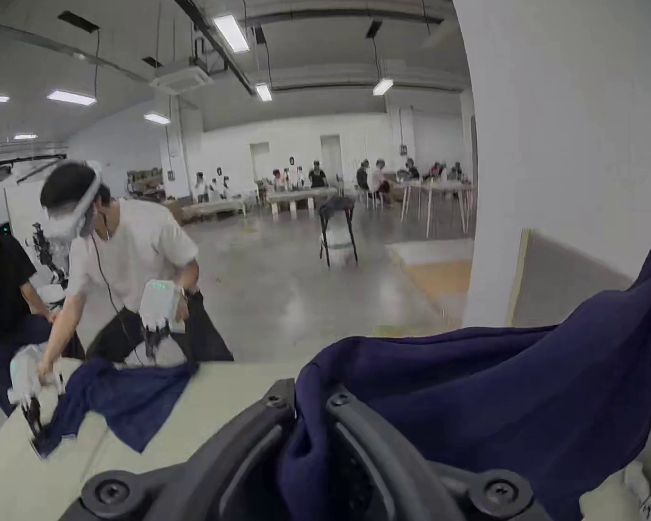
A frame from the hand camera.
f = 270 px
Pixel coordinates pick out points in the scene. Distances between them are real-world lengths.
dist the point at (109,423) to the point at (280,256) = 3.1 m
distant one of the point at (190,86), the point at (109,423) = the point at (190,86)
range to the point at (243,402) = 0.6 m
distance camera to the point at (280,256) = 3.6 m
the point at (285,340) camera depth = 1.8 m
